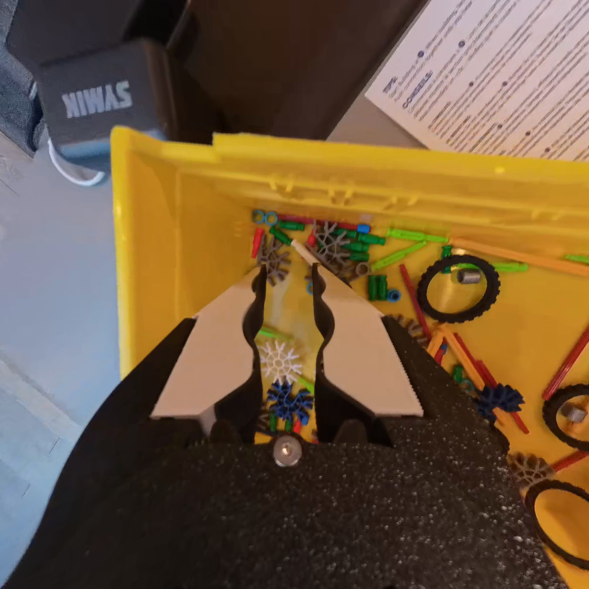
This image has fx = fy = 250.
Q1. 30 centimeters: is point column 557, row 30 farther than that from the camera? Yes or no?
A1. No.

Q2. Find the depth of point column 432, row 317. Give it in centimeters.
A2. 16.8

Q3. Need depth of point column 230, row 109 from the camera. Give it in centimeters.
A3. 16.6

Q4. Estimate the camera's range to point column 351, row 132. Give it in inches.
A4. 6.1

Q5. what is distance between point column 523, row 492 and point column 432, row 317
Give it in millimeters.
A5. 151

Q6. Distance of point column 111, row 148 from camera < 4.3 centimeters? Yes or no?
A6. No.

